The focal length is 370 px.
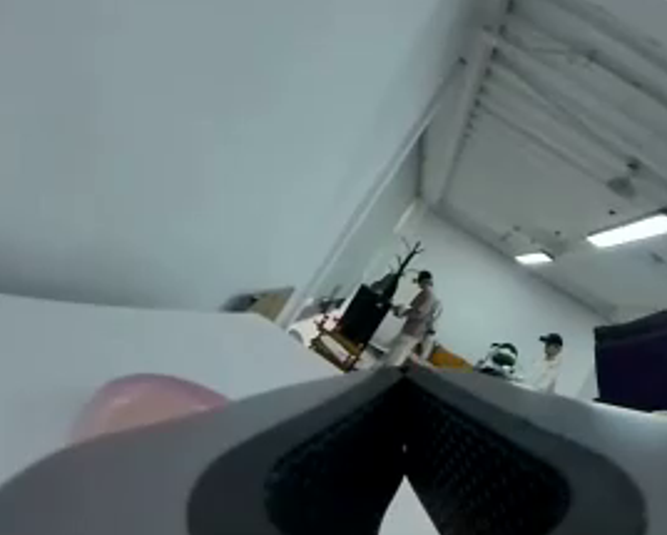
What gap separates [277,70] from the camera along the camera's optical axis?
720 millimetres

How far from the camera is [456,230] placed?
4.730 m

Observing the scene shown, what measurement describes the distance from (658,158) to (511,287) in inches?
117.41

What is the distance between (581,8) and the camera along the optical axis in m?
1.244

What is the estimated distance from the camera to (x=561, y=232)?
362.3 cm

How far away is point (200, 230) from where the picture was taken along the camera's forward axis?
86.9cm

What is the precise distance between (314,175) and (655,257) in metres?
3.396

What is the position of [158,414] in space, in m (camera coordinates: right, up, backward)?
(-0.195, -0.166, -0.412)

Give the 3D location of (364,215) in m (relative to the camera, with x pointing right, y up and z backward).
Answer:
(0.161, 0.276, -1.988)

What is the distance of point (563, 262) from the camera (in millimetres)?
4161

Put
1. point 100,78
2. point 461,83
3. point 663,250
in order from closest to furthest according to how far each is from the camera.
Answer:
point 100,78
point 461,83
point 663,250

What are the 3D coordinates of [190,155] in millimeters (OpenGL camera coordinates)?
(-275, 202, -682)

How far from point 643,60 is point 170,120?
2023 mm

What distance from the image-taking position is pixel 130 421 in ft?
1.255

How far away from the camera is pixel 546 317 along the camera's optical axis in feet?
14.621

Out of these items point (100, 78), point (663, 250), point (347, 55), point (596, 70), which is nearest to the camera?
point (100, 78)

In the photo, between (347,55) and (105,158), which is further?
(347,55)

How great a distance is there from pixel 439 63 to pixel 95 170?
1.636 meters

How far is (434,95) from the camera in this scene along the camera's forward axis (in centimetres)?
190.1

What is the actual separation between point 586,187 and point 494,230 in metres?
1.871

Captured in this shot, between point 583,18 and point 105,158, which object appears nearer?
point 105,158

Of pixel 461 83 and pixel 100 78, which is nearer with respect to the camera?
pixel 100 78

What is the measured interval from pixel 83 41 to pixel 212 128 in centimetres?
31.8
